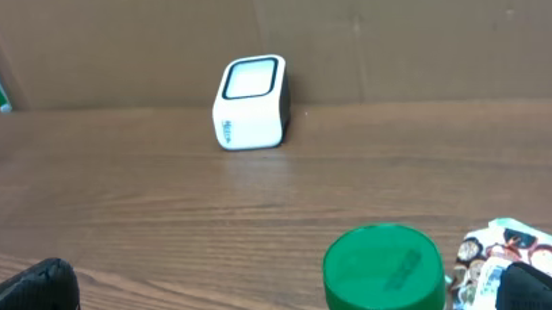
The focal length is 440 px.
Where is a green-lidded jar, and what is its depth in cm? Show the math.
Pixel: (382, 260)
Edge pixels: (326, 295), (445, 295)
Apparent size = 445 − 326 = 119 px
Actual size ≈ 6.1 cm
Depth = focal length × actual size ÷ apparent size = 440 × 6.1 ÷ 119 = 22.6 cm
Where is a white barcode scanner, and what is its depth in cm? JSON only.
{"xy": [253, 98], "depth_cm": 55.9}
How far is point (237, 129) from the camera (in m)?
0.56
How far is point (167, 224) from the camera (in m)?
0.46
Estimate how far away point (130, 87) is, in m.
0.82
